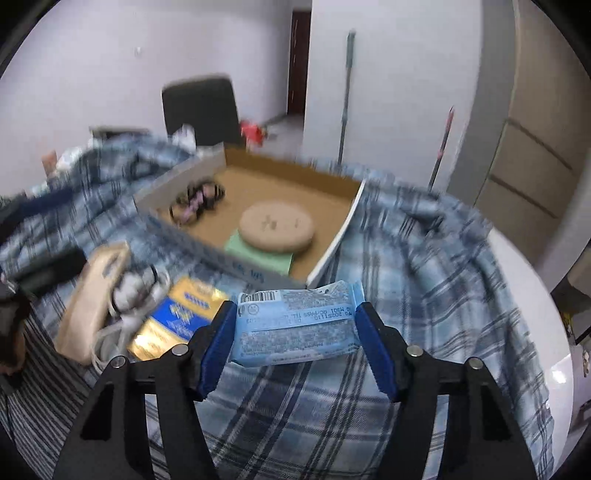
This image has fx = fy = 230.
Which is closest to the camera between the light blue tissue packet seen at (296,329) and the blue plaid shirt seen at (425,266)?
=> The light blue tissue packet
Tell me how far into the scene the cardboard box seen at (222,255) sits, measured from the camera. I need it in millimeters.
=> Around 192 millimetres
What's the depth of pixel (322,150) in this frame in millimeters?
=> Around 1324 millimetres
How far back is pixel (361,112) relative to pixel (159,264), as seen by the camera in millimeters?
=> Around 866 millimetres
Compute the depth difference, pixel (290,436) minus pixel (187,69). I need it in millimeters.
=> Around -1327 millimetres
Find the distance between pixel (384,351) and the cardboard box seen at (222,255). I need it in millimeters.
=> Around 156 millimetres
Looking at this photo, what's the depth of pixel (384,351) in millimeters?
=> Around 74 millimetres
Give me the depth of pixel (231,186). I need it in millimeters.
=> Around 327 millimetres
